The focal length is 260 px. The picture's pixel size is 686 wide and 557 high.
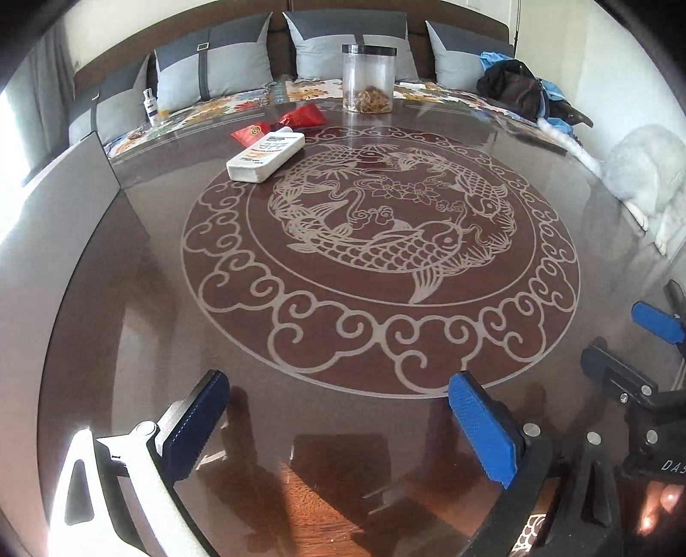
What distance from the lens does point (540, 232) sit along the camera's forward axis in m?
0.181

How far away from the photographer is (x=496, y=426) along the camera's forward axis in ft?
0.218

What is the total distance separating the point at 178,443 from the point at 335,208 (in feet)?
0.580

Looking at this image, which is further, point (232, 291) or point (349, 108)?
point (349, 108)

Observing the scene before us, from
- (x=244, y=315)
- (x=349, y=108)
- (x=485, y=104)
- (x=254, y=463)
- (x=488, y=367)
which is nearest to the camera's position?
(x=254, y=463)

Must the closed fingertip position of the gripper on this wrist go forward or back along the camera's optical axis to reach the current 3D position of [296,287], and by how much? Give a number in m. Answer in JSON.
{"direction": "forward", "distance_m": 0.019}

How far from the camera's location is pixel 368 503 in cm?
8.6

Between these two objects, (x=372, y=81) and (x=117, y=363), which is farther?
(x=372, y=81)

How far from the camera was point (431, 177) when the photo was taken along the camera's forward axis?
0.220 m

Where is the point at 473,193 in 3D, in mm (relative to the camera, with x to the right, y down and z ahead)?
(128, -96, 208)

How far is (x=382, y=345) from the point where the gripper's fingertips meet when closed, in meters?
0.026

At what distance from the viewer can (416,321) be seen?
0.445ft

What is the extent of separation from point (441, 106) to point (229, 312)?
21.78 inches

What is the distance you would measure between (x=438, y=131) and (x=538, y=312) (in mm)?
297

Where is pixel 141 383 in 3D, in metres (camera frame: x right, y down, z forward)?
(-0.111, 0.050, 0.115)

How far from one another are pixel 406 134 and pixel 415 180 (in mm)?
127

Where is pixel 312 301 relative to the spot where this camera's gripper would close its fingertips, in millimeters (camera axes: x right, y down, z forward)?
(-12, -32, 13)

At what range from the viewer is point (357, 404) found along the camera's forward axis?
11.3cm

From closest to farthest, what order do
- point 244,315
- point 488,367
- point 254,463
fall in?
point 254,463
point 488,367
point 244,315

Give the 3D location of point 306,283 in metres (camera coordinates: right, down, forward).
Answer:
(-0.017, -0.007, 0.151)

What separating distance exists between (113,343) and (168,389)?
6.3 cm

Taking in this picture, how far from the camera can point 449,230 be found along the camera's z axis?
17.7 centimetres

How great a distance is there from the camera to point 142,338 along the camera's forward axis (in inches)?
5.14

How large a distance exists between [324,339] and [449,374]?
0.066 meters

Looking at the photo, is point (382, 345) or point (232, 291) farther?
point (232, 291)

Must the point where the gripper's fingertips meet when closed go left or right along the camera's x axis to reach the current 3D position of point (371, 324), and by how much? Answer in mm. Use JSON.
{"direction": "right", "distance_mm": 19}

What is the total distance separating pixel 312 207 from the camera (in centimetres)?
19.2
